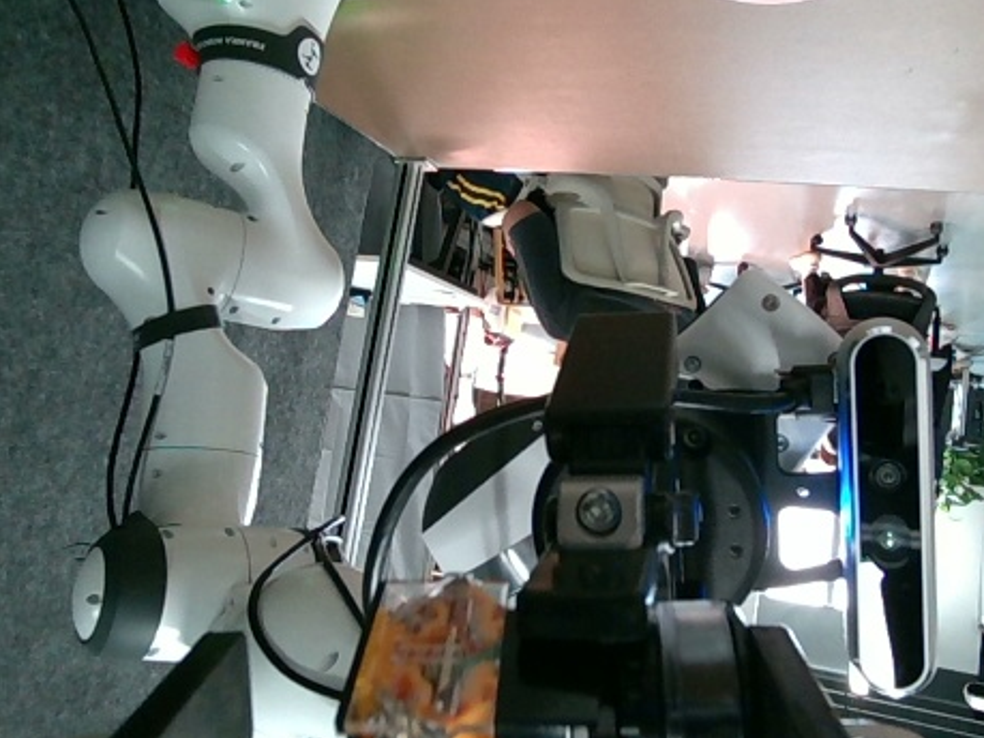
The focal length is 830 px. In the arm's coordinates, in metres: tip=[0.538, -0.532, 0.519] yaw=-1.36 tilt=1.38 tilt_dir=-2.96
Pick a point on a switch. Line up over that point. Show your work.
Switch: pixel (431, 668)
Spot straight below the gripper: (506, 596)
Error right in the image ~ -0.011 m
Error up in the image ~ 0.015 m (measured parallel to the ground, though from here the point appears below the landing spot)
Image right, in the arm's axes = (cos(yaw), sin(yaw)) = (cos(-1.36), sin(-1.36)) = (0.209, -0.978)
Image up, in the arm's axes = (-sin(yaw), cos(yaw)) = (0.978, 0.209)
Move = error right * image right + error up * image up = -0.011 * (0.209, -0.978) + 0.015 * (0.978, 0.209) = (0.012, 0.014) m
New position = tip + move = (0.538, -0.532) + (0.012, 0.014) = (0.550, -0.518) m
Distance to move = sqrt(0.012**2 + 0.014**2) = 0.018 m
Lined up before the move (within 0.02 m)? 0.018 < 0.02, so yes
